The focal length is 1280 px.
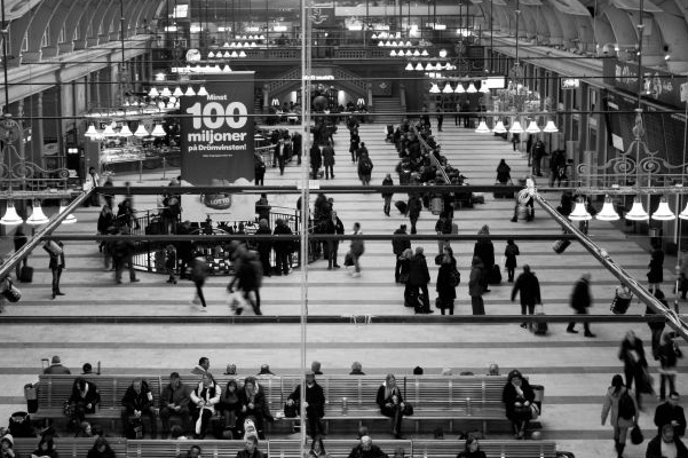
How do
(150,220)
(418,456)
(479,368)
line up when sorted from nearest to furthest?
(418,456), (479,368), (150,220)

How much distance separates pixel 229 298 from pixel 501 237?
907 cm

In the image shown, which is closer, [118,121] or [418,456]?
[418,456]

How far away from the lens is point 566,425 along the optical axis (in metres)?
17.3

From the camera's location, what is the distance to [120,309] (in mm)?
23671

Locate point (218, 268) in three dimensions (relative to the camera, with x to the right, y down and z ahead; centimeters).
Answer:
(-267, 84, 2706)

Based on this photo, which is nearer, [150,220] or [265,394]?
[265,394]

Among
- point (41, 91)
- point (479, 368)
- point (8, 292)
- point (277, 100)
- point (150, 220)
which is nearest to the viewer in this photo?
point (479, 368)

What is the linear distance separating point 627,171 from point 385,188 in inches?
208

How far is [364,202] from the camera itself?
36.8 metres

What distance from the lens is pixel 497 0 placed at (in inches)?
2165

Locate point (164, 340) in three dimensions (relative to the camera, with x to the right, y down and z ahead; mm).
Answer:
(-3064, 1904, 21722)

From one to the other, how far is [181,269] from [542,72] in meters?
27.1

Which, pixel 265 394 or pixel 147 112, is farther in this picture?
pixel 147 112

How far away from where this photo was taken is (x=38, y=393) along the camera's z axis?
56.8ft

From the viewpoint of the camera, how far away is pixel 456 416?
17.1 meters

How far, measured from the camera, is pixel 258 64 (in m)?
59.0

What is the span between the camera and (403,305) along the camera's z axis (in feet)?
78.9

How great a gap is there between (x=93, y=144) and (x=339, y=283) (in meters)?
18.7

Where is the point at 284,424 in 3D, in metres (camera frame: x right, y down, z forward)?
(-0.79, 2.58, 16.87)

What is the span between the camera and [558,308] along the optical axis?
945 inches

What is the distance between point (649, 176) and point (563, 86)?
30.6 metres

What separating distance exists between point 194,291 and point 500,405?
9.40m
